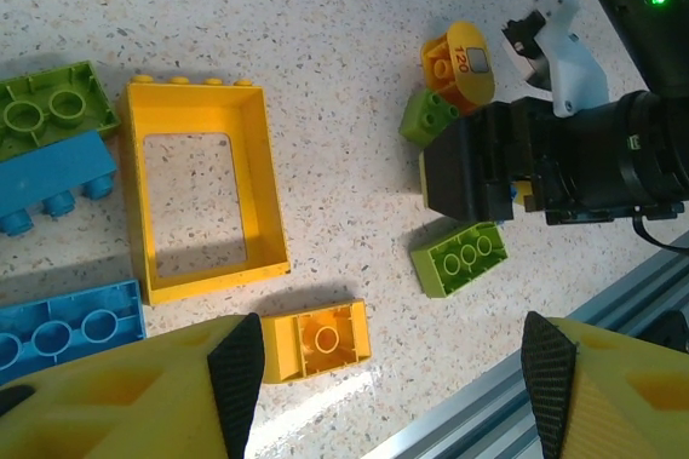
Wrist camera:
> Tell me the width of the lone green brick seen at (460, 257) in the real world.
Around 3.4 cm, I'd say.
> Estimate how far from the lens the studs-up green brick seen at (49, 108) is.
Roughly 19.7 cm.
